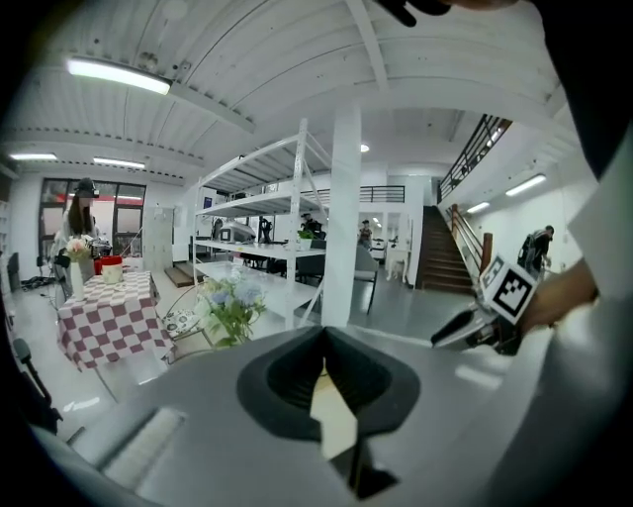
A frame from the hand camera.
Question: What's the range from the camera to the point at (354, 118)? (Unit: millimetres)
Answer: about 1166 millimetres

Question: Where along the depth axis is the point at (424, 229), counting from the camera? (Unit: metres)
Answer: about 2.512 metres

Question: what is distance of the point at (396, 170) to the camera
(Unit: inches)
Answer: about 255.3 inches

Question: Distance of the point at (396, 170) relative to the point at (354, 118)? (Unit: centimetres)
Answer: about 697.1 centimetres

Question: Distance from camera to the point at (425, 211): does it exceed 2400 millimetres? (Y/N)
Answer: Y

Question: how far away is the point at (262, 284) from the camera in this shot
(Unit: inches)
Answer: about 60.1 inches

